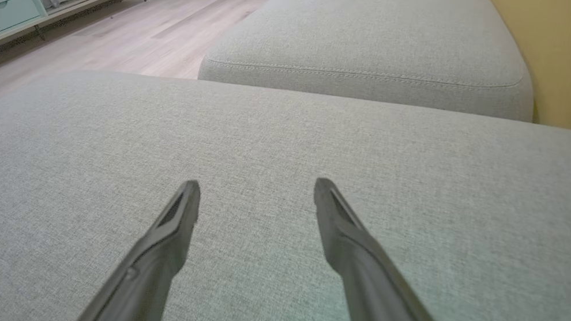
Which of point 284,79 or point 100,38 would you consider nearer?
point 284,79

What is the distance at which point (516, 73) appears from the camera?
1.416ft

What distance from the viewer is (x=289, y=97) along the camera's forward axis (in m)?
0.330

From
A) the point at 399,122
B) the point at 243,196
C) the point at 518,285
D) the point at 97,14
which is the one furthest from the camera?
the point at 97,14

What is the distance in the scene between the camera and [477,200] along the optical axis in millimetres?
195

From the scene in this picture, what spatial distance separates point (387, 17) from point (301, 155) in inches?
16.75

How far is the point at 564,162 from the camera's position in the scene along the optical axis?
229 mm

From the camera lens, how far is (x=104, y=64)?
4.653 ft

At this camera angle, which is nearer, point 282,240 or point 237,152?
point 282,240

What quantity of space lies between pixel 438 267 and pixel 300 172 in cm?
10.3

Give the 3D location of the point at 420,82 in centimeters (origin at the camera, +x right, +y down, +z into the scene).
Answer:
(19.1, -11.2, 43.0)

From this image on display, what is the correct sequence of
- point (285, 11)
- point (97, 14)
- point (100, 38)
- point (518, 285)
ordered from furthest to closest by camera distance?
point (97, 14), point (100, 38), point (285, 11), point (518, 285)

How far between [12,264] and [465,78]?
53.3 cm

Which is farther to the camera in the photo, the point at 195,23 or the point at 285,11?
the point at 195,23

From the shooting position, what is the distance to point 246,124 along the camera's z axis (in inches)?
10.77

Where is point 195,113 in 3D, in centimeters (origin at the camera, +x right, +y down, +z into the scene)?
(-9.6, -5.0, 29.6)

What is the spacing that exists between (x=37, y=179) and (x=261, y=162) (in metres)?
0.201

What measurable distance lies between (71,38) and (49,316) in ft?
7.705

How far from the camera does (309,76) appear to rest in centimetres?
47.0

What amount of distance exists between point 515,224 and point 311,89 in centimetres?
34.3

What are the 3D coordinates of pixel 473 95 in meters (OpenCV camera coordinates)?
(0.257, -0.090, 0.417)

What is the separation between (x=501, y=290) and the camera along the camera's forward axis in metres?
0.150

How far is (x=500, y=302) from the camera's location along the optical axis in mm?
145
